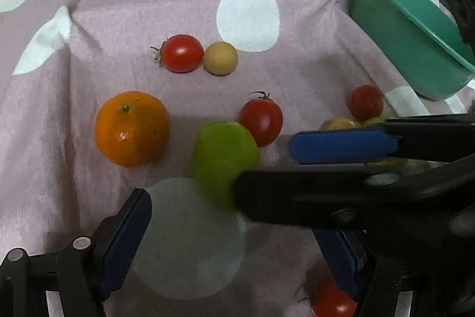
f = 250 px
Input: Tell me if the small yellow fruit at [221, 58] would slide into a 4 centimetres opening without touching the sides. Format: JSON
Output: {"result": true}
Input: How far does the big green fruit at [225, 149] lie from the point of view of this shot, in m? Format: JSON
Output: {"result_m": 0.124}
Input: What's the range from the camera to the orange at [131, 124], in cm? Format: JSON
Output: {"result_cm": 12.1}
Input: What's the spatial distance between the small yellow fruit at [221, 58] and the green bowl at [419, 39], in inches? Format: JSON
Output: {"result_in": 7.4}
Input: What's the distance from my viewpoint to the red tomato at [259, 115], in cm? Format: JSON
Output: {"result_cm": 15.3}
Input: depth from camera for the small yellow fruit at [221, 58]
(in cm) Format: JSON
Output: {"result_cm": 18.2}
